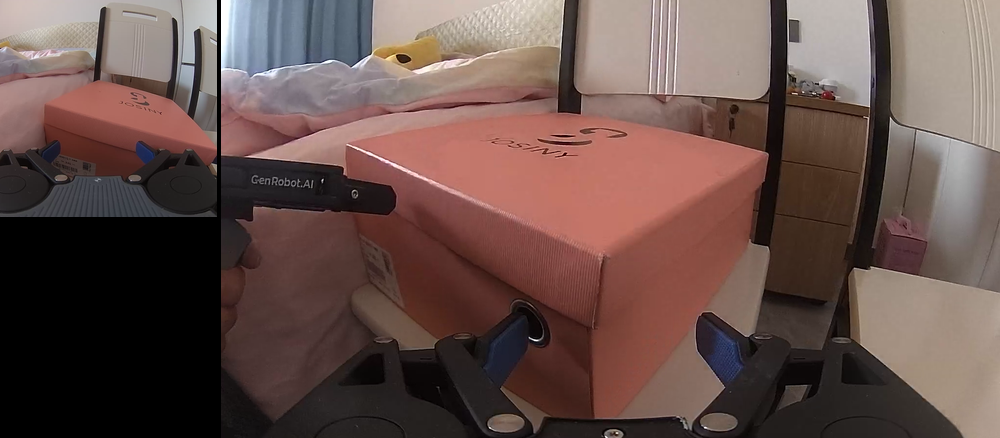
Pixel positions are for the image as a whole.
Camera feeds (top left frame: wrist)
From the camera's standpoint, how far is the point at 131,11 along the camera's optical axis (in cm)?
40.4

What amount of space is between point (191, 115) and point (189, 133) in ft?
1.31

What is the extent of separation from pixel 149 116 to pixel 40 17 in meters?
1.77

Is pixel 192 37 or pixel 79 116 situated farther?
pixel 192 37

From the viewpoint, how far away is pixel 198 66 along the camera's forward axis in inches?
16.71

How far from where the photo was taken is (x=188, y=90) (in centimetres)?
106.3

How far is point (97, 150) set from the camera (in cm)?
17.6

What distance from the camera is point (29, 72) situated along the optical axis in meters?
0.28

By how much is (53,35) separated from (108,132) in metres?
1.43

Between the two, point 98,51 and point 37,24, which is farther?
point 37,24

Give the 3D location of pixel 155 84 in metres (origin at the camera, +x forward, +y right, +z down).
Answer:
(0.927, 0.375, -0.193)

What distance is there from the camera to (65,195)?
0.144 feet

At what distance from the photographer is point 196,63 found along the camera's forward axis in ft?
1.44

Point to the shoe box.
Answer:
(126,120)

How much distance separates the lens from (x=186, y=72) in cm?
111.2

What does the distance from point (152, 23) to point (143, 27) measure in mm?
49

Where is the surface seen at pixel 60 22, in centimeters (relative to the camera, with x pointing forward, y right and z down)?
(114.0, -54.3, -103.2)

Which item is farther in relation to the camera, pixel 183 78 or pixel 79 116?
pixel 183 78
